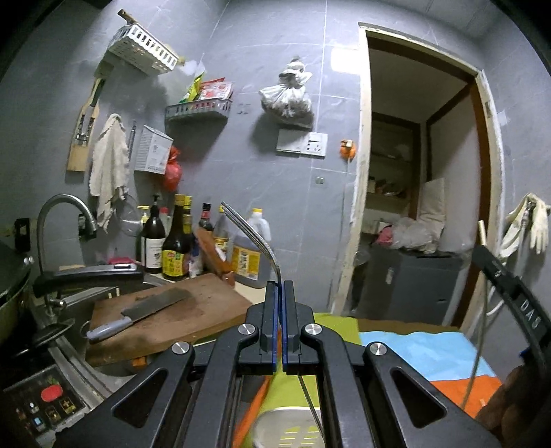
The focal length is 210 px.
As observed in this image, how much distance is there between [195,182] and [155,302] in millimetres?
519

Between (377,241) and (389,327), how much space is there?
129.4 cm

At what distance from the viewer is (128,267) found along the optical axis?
0.752 ft

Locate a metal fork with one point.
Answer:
(251, 238)

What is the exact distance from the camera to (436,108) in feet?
4.102

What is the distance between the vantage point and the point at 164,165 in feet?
2.207

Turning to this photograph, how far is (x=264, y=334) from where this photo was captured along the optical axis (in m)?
0.077

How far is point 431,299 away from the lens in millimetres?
986

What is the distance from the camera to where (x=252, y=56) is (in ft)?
2.255

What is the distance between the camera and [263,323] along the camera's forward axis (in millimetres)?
84

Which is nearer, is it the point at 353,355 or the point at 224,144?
the point at 353,355

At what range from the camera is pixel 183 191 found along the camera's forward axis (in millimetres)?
798

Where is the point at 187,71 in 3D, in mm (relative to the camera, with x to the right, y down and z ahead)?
(-406, -729, 685)

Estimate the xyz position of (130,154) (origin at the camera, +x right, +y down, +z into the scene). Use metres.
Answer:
(-0.503, -0.266, 0.560)

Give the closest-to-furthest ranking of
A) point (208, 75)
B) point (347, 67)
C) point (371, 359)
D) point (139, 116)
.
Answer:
point (371, 359) → point (139, 116) → point (347, 67) → point (208, 75)

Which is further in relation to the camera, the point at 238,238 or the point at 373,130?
the point at 373,130

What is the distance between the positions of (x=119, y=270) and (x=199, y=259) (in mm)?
429

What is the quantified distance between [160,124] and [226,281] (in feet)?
2.142
